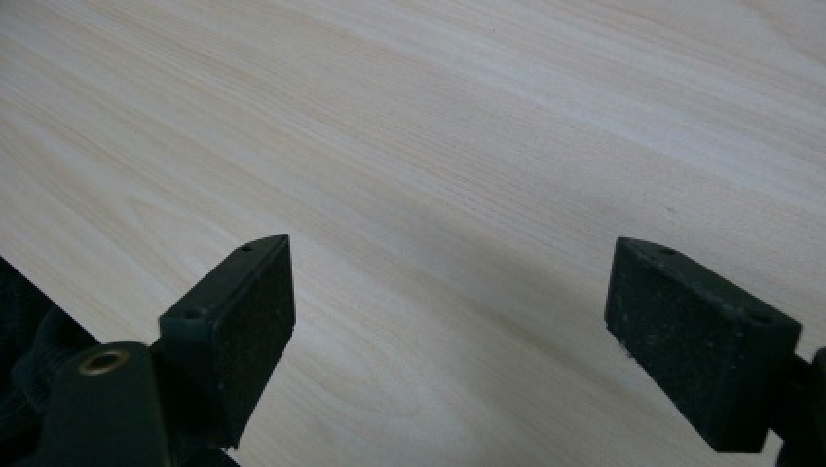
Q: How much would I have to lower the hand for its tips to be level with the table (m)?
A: About 0.057 meters.
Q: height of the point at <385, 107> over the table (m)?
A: About 0.000 meters.
